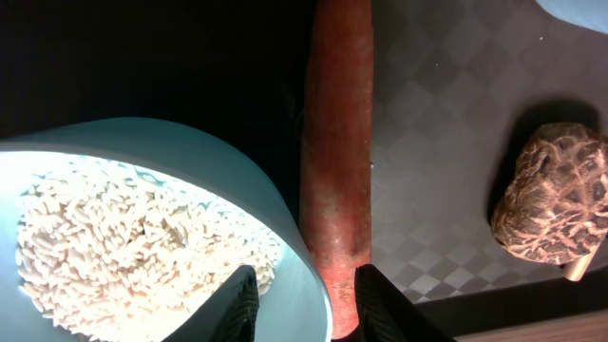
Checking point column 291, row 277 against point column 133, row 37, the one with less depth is point column 133, row 37.
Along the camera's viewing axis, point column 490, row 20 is 94 millimeters out.
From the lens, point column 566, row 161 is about 100 millimeters away.
